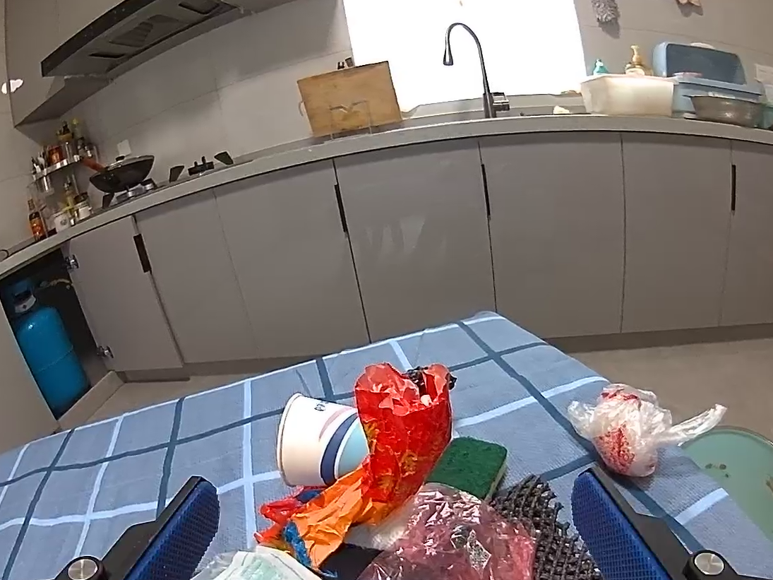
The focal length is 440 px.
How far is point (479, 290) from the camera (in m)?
1.331
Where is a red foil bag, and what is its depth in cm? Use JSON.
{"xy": [407, 434], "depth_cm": 21.3}
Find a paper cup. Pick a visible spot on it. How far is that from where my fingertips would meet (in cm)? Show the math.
Where the fingertips would meet: pixel (390, 468), depth ~ 13.1 cm
Paper cup: pixel (315, 438), depth ~ 29.6 cm
Ahead = object depth - fingertip depth = 29.6 - 13.1 = 16.5 cm
Right of the fingertips ~ -5.2 cm
Down from the fingertips ~ 2.3 cm
Total distance = sqrt(ahead**2 + right**2 + down**2) = sqrt(16.5**2 + (-5.2)**2 + 2.3**2) = 17.5 cm
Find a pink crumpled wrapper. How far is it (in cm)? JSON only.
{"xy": [457, 579], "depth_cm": 22.0}
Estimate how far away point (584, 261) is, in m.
1.225
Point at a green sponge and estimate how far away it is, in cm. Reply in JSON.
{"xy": [471, 459], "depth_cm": 35.7}
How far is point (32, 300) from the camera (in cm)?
142.5
